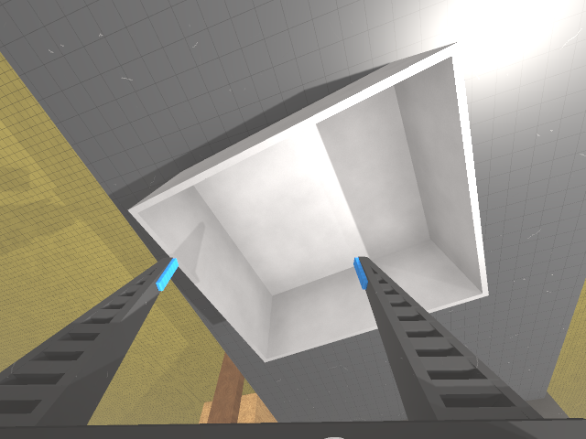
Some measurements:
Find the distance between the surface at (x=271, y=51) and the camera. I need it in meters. 0.186m, roughly.
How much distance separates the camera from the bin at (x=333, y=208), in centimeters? Close to 24.8cm.
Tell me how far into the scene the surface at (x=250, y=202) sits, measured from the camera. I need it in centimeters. The depth is 24.4cm.
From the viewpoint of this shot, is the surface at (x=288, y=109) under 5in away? Nope.
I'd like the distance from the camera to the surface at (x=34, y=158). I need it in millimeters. I'd say 1070mm.
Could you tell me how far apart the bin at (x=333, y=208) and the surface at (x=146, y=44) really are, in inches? Around 8.3in, point to point.
